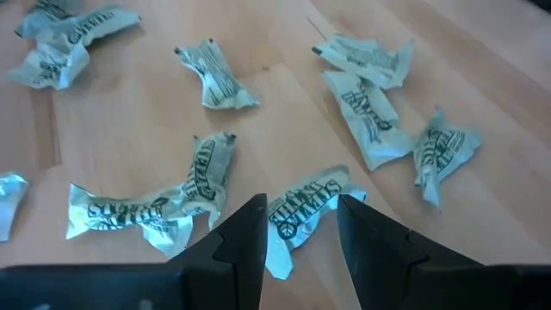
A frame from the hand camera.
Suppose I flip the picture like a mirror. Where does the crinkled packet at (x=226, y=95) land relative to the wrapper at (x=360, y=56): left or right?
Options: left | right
right
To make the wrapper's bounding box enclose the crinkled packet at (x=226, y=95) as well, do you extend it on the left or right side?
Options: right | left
left
